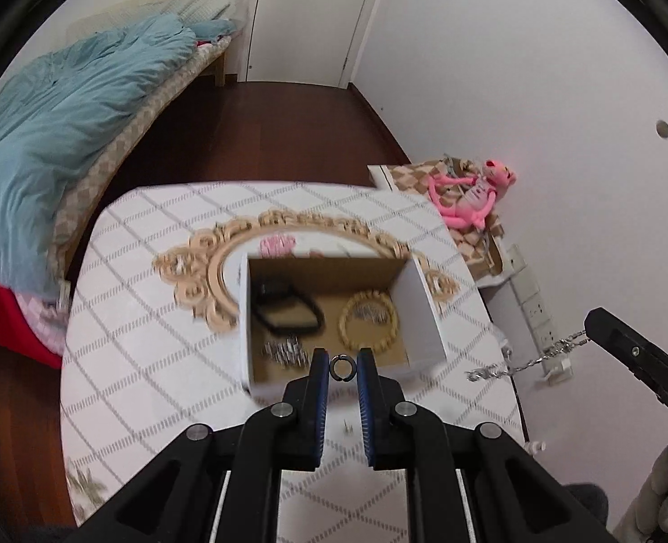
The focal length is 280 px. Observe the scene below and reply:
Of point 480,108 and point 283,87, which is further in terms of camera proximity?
point 283,87

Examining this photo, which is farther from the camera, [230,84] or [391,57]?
[230,84]

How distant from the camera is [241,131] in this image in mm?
1323

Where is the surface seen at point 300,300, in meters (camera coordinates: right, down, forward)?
(-0.038, 0.033, 0.309)

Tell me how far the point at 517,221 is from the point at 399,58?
4.117 feet

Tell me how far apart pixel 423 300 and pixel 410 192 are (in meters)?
0.688

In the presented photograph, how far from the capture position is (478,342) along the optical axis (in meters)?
0.335

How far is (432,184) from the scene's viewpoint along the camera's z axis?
884mm

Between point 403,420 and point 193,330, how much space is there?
0.260 m

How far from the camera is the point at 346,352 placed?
0.951ft

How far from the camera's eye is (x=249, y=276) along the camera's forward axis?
0.848 feet

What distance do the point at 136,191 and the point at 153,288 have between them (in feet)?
0.668

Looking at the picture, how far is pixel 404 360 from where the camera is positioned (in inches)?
11.71

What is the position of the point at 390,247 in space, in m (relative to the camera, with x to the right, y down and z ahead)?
(0.081, -0.035, 0.396)

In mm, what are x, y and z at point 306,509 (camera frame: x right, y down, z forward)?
(-28, 222, 186)

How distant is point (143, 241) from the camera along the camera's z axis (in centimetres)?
31.1

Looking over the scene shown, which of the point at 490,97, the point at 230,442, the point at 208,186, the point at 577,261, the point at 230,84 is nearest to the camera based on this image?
the point at 230,442

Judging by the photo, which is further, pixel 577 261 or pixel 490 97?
pixel 490 97

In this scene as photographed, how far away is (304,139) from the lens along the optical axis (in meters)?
1.381

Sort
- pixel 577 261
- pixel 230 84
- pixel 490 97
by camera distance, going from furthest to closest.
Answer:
pixel 230 84, pixel 490 97, pixel 577 261

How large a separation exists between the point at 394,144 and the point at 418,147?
0.245 metres

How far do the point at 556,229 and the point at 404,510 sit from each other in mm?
756

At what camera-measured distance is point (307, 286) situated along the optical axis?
1.000 ft
